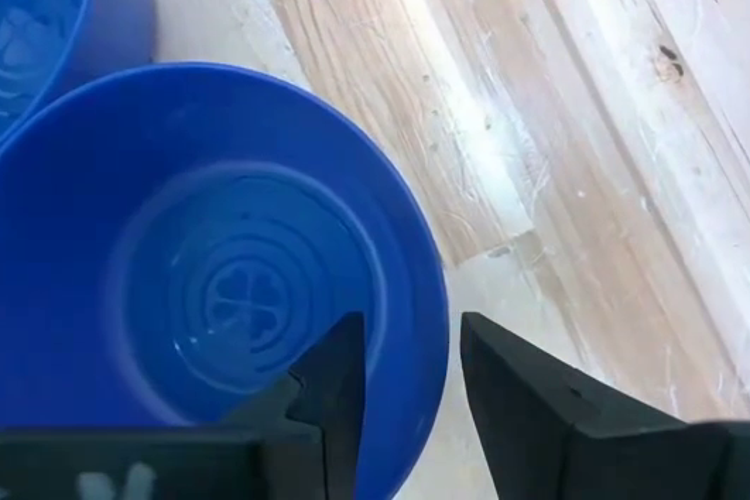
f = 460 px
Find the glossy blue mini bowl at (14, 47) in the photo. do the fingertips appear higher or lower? lower
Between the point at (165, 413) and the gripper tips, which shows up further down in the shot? the point at (165, 413)
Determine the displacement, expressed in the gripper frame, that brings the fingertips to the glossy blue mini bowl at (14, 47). left 13.0 cm, then up 6.5 cm, then forward 7.0 cm
